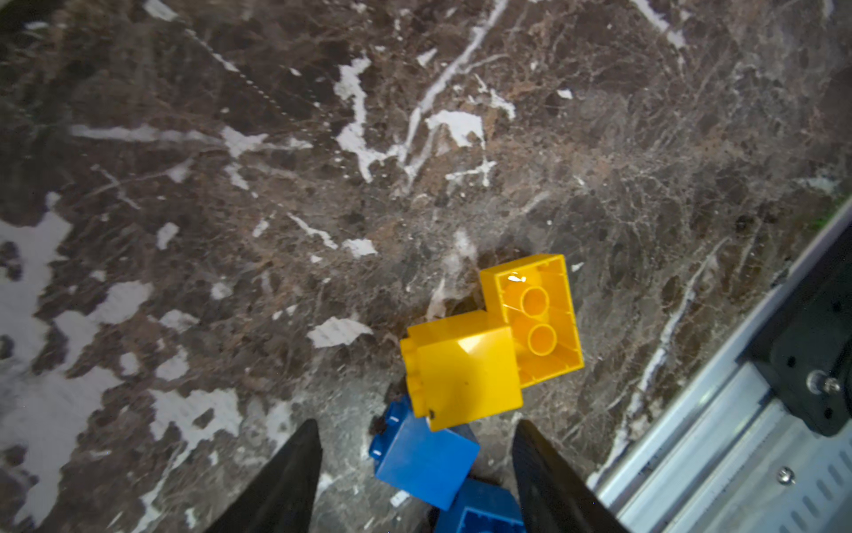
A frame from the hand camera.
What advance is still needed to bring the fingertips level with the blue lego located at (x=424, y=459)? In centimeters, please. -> 2.1
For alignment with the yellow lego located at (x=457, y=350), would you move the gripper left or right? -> right
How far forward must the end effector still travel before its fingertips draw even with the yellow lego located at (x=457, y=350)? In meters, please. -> 0.028
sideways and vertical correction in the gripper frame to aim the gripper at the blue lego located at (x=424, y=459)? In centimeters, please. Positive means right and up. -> [0.5, -4.3]
